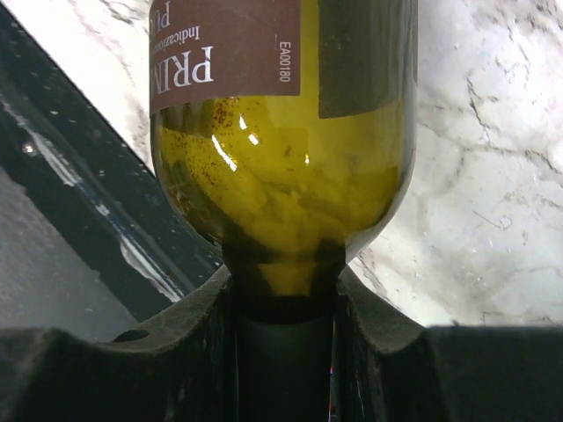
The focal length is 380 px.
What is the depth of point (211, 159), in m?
0.082
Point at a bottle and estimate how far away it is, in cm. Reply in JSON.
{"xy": [282, 76], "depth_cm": 7.6}
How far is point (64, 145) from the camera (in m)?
0.307
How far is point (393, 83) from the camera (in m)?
0.087
